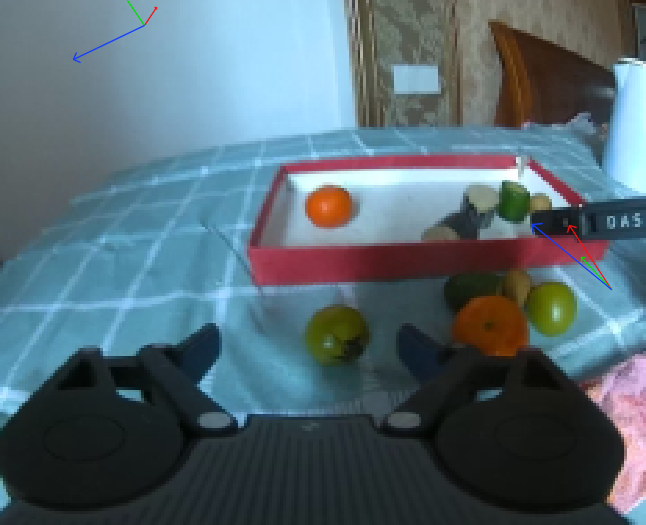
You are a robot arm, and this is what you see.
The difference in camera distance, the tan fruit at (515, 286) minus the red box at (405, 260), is -1.3 in.
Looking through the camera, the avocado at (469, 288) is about 7.4 in away.
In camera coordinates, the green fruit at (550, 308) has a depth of 6.1 in.
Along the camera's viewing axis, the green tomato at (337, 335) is 6.3 in out.
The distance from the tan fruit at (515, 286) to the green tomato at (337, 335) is 4.8 in.
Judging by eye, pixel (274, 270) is 9.0 in from the camera.
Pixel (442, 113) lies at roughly 36.6 in from the camera.
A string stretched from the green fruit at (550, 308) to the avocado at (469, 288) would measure 2.2 in.
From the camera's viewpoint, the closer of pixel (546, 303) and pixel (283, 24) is pixel (546, 303).
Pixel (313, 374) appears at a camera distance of 6.8 in.
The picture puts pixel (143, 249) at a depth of 11.9 in.
